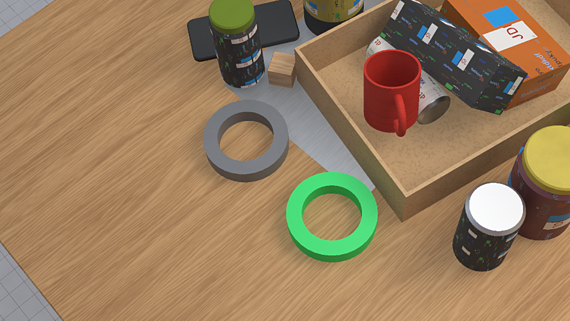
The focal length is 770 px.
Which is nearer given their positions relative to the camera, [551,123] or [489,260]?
[489,260]

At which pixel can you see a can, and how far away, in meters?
(488, 225), 0.839 meters

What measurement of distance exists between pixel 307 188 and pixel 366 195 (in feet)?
0.25

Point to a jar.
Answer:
(236, 42)

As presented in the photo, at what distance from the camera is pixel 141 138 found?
3.490ft

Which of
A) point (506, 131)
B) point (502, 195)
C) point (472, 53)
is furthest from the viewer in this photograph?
point (506, 131)

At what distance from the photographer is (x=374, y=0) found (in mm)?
1151

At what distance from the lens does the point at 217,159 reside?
1.01 metres

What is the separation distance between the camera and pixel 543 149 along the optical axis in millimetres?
857

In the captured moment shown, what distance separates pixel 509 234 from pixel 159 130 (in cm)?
49.2

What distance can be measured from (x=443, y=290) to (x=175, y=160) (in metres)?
0.39

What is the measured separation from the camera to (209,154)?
1.02 metres

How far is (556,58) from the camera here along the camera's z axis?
100.3cm

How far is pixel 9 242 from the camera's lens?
1002 mm

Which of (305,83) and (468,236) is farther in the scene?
(305,83)

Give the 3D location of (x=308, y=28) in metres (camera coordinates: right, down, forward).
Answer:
(0.034, -0.194, 1.134)

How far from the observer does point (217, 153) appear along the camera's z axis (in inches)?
40.01

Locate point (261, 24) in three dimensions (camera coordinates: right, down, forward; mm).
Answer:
(-34, -200, 1133)

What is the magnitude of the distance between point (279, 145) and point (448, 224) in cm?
24.1

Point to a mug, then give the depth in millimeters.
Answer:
(390, 100), 934 millimeters
